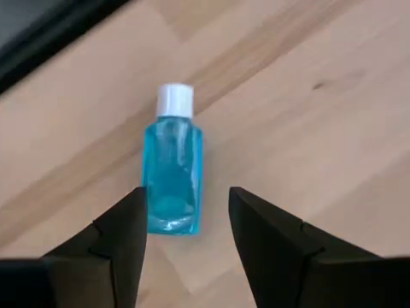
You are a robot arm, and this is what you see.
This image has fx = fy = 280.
Approach-axis distance from fingertips to the white cap seen at (175, 101), please. Report lengths in m. Answer: 0.072
Estimate the left/right move needed to align the gripper with the white cap seen at (175, 101). Report lengths in m. Use signs: + is right. Answer: -0.005
